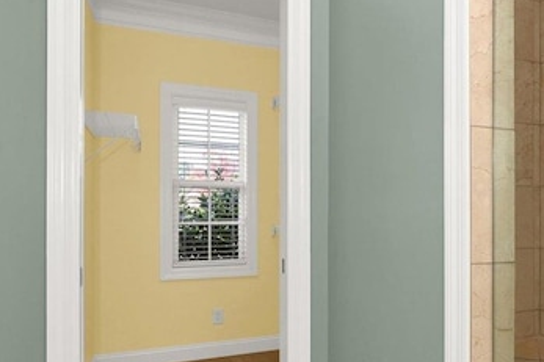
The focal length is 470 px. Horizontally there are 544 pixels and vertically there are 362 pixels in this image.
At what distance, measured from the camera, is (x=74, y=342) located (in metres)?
1.66

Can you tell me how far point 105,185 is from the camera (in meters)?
3.73

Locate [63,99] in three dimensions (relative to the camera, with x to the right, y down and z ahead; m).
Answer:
(-0.68, -0.26, 1.73)

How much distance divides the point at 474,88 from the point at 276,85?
317cm

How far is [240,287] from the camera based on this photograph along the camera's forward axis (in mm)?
3993

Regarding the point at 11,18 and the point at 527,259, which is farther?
the point at 11,18

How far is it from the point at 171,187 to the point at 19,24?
2.24m

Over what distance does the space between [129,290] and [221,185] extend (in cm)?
109

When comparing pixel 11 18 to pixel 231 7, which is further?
pixel 231 7

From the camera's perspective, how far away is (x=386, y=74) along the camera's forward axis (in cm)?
150

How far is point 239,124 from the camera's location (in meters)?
4.11

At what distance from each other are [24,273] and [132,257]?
2.11 m

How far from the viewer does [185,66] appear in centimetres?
398

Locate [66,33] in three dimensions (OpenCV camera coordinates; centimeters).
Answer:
(-67, -48, 175)

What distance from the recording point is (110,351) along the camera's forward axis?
3611 millimetres

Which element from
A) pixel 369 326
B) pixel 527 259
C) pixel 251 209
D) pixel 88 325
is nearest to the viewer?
pixel 527 259

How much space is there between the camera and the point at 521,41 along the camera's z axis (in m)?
1.21

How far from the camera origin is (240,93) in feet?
13.5

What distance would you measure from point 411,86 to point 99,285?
9.86 feet

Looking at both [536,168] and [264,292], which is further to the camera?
[264,292]

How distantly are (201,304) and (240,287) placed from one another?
0.35 meters

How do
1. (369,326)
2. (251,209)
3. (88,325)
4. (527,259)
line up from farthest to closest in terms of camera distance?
(251,209)
(88,325)
(369,326)
(527,259)

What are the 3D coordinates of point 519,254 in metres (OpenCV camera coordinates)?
(0.66, 0.19, 1.14)
